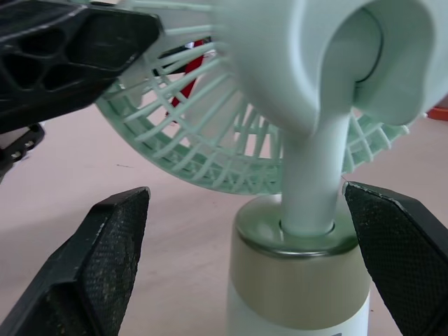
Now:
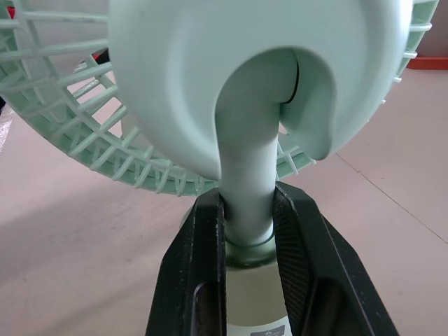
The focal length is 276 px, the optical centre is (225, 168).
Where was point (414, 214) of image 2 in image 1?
hidden
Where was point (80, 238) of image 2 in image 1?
hidden
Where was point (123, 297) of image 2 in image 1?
[148, 307]
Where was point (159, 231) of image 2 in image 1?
[186, 246]
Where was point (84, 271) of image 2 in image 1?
hidden
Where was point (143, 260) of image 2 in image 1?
[168, 273]
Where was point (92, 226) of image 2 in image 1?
hidden
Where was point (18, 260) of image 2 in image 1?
[45, 259]
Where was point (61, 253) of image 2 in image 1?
hidden
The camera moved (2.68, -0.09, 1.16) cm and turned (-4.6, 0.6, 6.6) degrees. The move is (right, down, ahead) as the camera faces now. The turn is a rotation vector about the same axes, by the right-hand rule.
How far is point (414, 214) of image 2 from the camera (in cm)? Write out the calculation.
Same point in image 1: hidden, so can't triangulate
Depth ≈ 20.9 cm
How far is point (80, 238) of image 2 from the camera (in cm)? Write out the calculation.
Same point in image 1: hidden, so can't triangulate
Depth ≈ 25.2 cm
